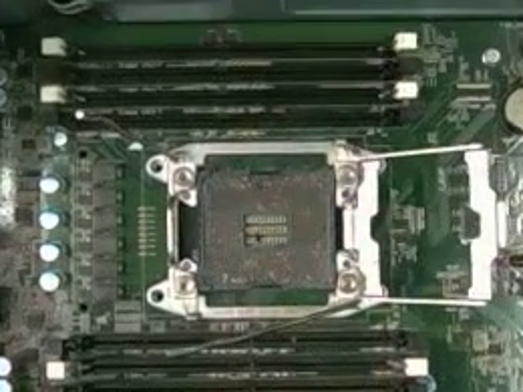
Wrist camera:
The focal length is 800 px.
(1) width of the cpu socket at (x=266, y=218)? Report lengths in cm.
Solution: approximately 8.6 centimetres
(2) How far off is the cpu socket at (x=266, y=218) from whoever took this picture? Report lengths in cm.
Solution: approximately 34.4 centimetres
